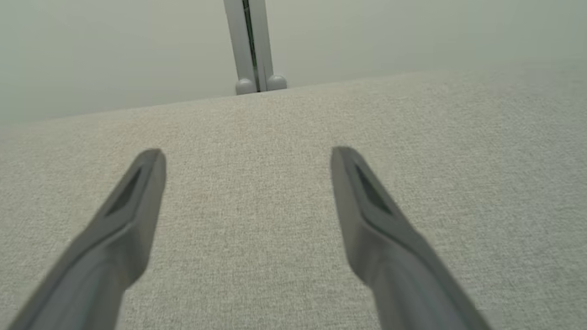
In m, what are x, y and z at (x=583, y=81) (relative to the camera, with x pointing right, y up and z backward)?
(0.291, 0.085, -0.453)

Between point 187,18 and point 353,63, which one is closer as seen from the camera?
point 187,18

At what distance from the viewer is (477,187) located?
1.054 feet

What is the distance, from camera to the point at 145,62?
0.832 m

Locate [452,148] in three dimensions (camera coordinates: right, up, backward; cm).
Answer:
(12.9, 1.5, -36.4)

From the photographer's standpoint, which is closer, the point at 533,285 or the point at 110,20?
the point at 533,285

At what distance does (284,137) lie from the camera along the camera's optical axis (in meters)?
0.396

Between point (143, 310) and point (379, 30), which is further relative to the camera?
point (379, 30)

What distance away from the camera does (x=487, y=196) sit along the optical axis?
31.3 cm

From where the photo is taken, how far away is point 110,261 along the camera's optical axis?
75mm

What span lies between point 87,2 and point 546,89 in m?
0.763

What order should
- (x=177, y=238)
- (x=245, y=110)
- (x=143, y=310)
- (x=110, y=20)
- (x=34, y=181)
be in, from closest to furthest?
1. (x=143, y=310)
2. (x=177, y=238)
3. (x=34, y=181)
4. (x=245, y=110)
5. (x=110, y=20)

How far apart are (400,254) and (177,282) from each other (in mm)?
215

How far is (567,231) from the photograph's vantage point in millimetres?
285

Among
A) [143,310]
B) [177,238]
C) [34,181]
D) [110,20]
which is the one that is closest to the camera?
[143,310]

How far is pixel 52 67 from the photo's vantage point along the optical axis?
81.6 cm

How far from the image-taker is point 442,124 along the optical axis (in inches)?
15.53

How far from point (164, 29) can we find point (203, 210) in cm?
60.2

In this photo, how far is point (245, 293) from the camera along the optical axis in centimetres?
25.7

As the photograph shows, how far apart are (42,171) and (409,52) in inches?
28.08

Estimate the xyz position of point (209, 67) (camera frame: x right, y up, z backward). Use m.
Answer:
(-0.176, 0.206, -0.854)

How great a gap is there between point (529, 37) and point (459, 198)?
69.0 centimetres

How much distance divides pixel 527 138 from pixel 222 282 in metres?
0.274
